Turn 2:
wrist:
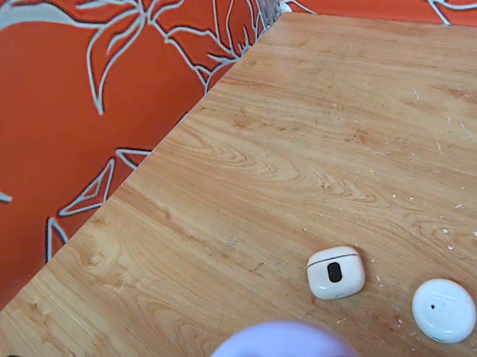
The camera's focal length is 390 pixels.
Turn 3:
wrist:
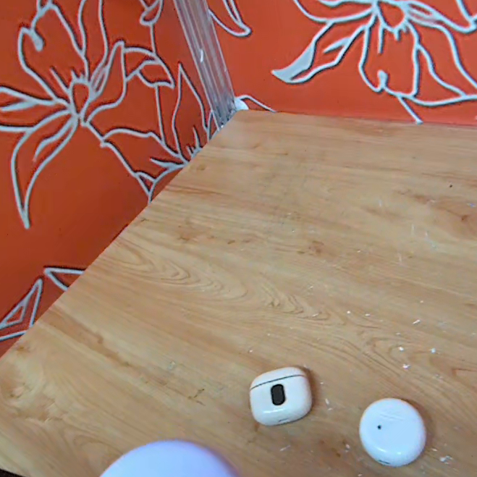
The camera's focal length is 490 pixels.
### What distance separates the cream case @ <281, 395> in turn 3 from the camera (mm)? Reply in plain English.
From where the picture was taken, the cream case @ <281, 395> in turn 3 is about 418 millimeters away.

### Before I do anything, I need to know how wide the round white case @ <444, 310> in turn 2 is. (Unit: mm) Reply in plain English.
To fit around the round white case @ <444, 310> in turn 2, the fingers should spread 49 millimeters.

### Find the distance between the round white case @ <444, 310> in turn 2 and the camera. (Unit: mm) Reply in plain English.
The round white case @ <444, 310> in turn 2 appears at a camera distance of 324 millimeters.

